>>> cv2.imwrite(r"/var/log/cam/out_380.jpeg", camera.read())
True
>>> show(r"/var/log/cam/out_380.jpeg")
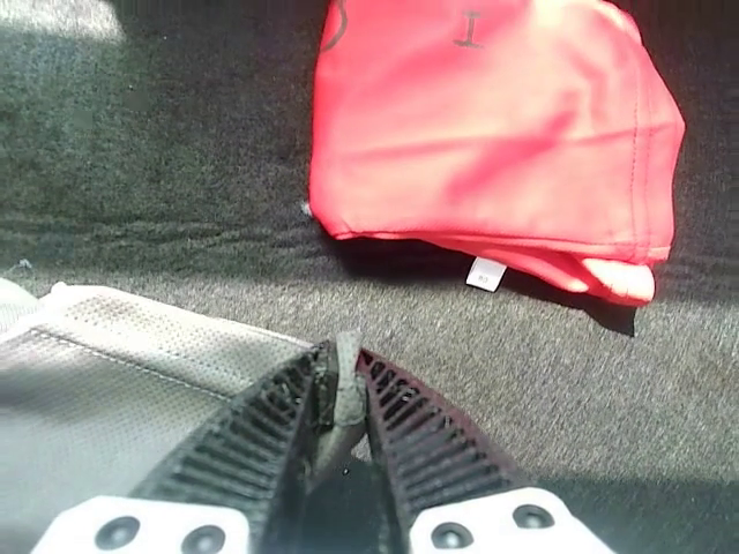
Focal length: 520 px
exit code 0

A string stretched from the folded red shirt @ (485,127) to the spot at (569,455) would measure 153 millimetres.
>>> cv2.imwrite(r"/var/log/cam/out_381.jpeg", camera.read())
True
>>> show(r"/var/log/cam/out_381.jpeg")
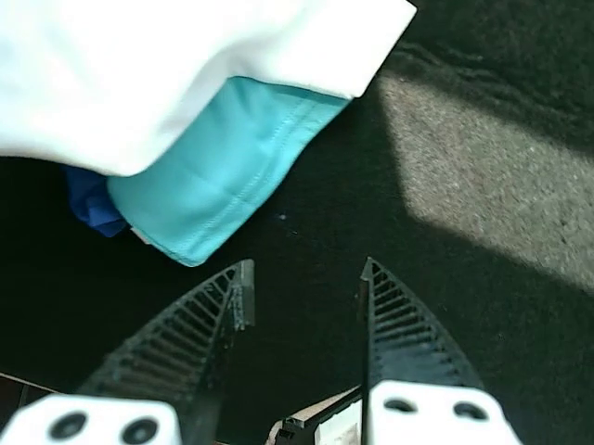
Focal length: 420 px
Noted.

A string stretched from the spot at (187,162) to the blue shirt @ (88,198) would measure 63 millimetres.
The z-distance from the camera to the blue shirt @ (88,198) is 227 millimetres.
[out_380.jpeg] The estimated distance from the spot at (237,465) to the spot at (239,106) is 188 millimetres.
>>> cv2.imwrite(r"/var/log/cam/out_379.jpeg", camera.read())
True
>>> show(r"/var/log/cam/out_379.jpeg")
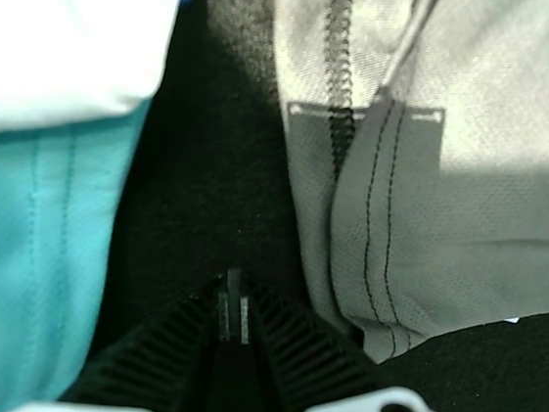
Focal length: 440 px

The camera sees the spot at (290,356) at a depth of 92 millimetres.
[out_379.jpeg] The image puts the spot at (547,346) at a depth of 183 millimetres.
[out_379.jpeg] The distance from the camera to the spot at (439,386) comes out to 186 millimetres.
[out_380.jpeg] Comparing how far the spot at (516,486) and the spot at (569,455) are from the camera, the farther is the spot at (569,455).
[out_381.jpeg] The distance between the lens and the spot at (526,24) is 217 millimetres.
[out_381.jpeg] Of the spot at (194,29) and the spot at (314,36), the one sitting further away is the spot at (314,36).
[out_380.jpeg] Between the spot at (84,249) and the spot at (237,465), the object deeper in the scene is the spot at (84,249).
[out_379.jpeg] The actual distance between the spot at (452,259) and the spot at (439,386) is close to 78 millimetres.
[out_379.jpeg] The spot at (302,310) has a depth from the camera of 107 millimetres.
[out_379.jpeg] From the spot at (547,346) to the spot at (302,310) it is 134 millimetres.
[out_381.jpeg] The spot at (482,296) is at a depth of 262 millimetres.
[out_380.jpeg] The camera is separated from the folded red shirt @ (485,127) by 218 millimetres.
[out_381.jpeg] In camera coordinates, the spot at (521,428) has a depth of 290 millimetres.
